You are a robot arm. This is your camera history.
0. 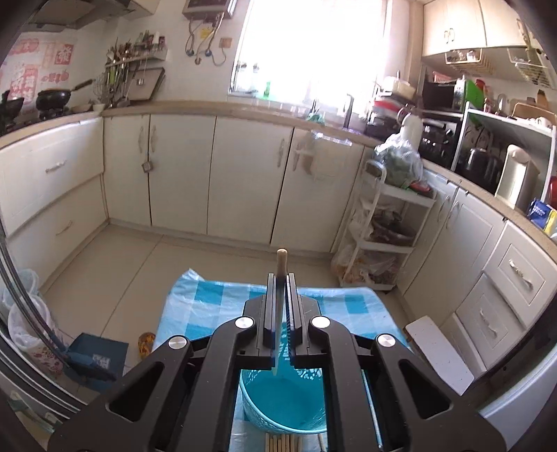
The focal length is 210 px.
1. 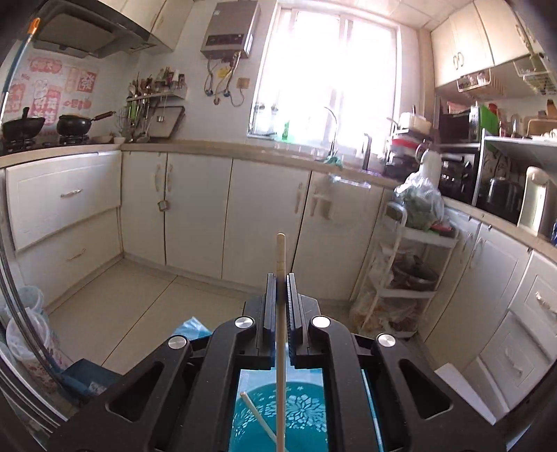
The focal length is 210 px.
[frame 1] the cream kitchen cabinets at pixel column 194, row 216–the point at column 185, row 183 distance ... 6.9 in.
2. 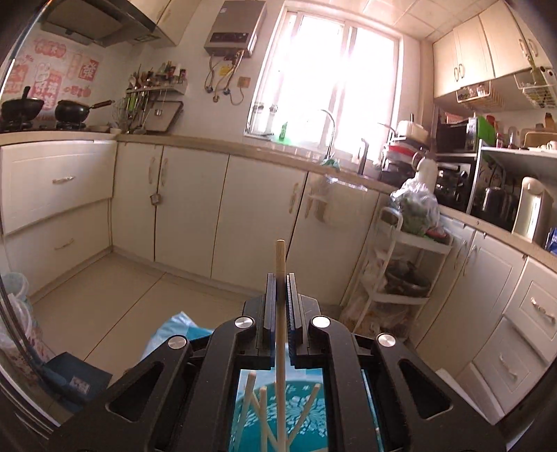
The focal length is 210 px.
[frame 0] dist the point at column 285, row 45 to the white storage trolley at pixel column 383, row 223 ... 54.7 in.
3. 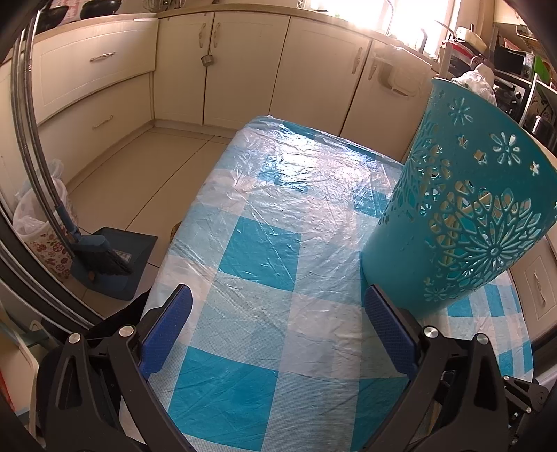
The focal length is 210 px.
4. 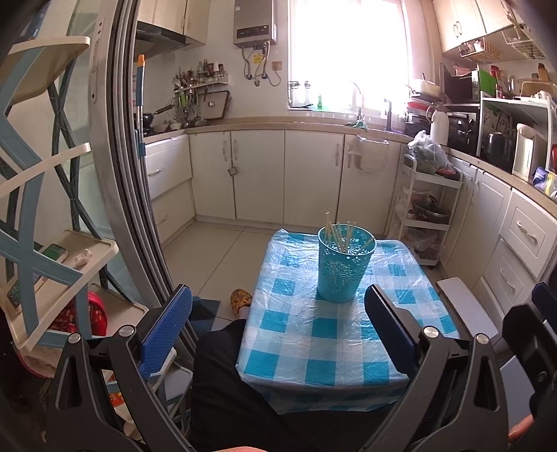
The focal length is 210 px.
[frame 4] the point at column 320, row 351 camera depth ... 14.5 in.
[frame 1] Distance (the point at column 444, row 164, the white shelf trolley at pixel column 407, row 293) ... 36.6 in.
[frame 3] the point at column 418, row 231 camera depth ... 4.3 in.
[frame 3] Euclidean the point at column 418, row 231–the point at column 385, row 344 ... 2.7 in.
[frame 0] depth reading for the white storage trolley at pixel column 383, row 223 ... 38.8 in.
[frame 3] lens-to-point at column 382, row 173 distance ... 11.8 in.
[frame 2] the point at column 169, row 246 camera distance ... 42.7 in.
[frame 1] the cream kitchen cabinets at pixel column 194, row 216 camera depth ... 41.6 in.
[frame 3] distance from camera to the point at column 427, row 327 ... 2.6 in.
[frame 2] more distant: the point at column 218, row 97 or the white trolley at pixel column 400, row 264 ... The point at column 218, row 97.
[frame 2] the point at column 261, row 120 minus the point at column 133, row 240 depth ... 13.5 in.
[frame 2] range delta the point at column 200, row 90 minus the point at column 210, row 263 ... 8.0 in.
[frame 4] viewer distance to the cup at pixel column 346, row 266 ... 16.5 in.
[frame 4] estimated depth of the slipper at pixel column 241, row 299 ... 36.2 in.
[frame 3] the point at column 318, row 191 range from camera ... 9.0 in.
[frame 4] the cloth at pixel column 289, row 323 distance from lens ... 17.1 in.
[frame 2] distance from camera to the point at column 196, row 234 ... 41.5 in.
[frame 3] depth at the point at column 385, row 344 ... 3.2 in.
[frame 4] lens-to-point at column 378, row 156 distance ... 41.6 in.
